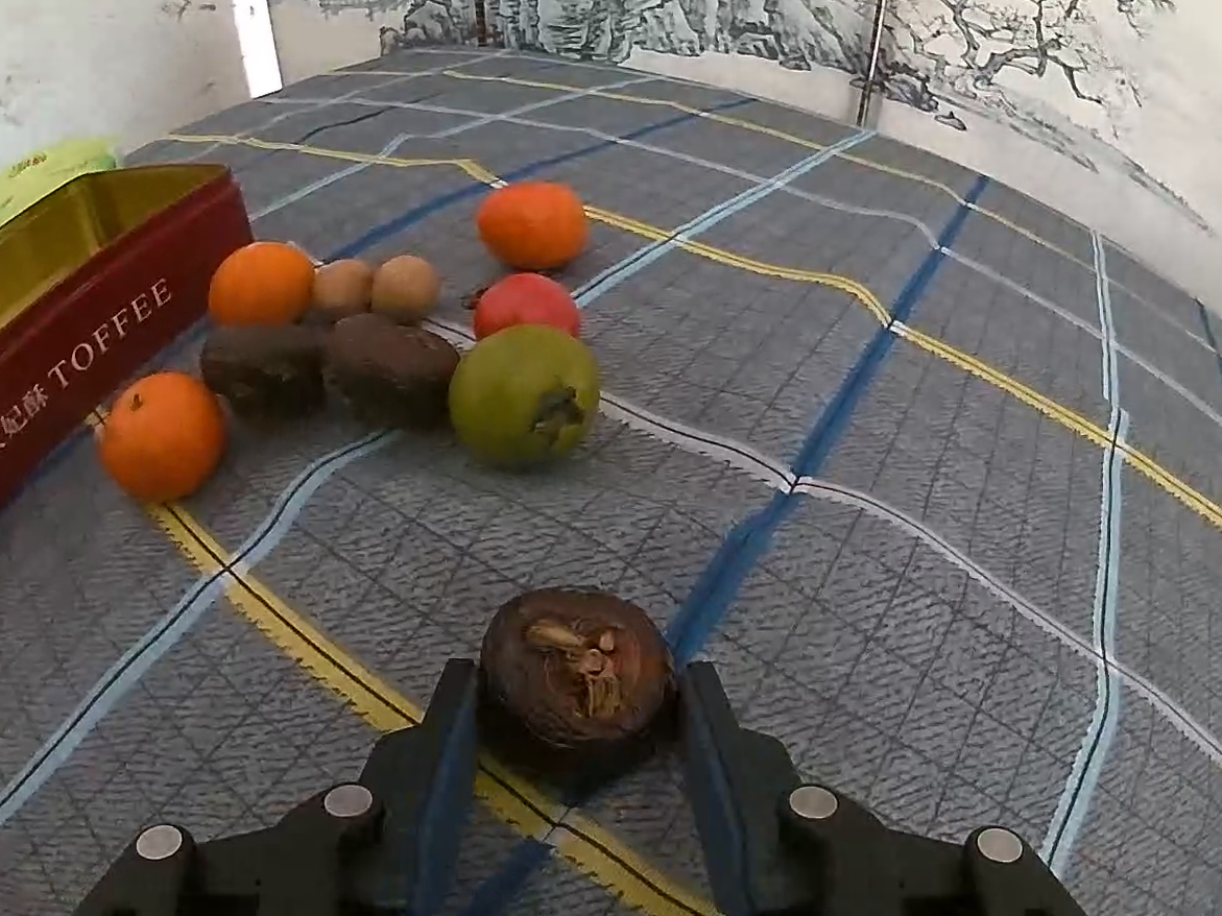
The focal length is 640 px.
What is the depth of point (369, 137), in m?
0.371
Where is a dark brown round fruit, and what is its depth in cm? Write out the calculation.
Pixel: (576, 666)
Opposite edges: (481, 684), (672, 693)
Size in pixels = sqrt((672 - 481)^2 + (693 - 684)^2) = 191 px
Real size ≈ 3.3 cm
Depth = focal length * real size / size in pixels = 640 * 3.3 / 191 = 11.1 cm
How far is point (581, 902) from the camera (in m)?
0.100
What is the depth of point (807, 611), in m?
0.140
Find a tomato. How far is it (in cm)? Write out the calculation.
Pixel: (524, 298)
Opposite edges: (476, 305), (576, 304)
Size in pixels = sqrt((576 - 476)^2 + (305 - 304)^2) = 100 px
Real size ≈ 3.0 cm
Depth = focal length * real size / size in pixels = 640 * 3.0 / 100 = 19.2 cm
